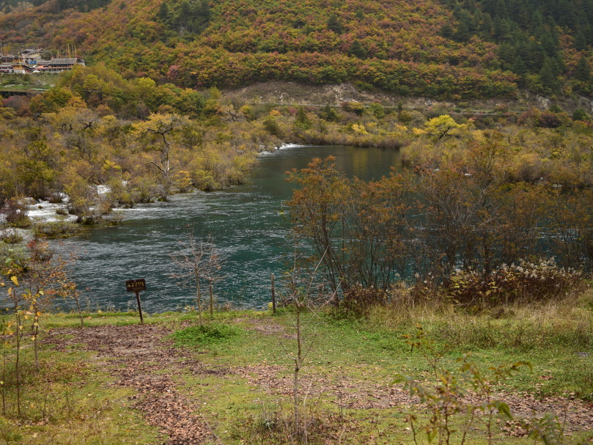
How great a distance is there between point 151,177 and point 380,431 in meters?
38.2

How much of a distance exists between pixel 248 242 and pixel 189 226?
18.4 feet

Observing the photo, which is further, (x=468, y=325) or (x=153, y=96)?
(x=153, y=96)

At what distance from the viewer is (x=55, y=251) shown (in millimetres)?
25654

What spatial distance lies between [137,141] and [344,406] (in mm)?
46795

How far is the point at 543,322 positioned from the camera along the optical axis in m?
12.5

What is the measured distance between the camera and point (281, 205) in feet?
119

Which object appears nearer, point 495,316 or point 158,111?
point 495,316

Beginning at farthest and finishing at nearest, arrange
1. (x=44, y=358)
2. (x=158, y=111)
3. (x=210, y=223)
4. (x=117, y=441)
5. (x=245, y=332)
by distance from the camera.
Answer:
(x=158, y=111), (x=210, y=223), (x=245, y=332), (x=44, y=358), (x=117, y=441)

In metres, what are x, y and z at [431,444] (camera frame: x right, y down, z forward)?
(1.85, 3.05, 6.87)

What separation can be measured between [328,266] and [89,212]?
2028 centimetres

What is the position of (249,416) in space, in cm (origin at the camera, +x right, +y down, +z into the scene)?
(-74, 304, 784)

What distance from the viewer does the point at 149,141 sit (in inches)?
1988

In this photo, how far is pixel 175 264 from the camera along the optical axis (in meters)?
24.1

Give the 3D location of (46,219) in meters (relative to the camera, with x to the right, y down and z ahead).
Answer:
(-16.01, -0.19, 31.72)

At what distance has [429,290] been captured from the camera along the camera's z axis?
16635mm

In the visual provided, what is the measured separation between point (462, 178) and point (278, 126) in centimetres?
5801

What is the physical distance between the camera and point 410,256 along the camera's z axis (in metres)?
21.0

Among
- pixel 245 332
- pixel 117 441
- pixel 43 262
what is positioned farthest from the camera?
pixel 43 262

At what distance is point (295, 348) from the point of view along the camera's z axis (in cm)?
1279

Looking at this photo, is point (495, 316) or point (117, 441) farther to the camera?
point (495, 316)

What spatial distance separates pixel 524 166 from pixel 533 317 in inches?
1323

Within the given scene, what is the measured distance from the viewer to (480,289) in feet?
54.3
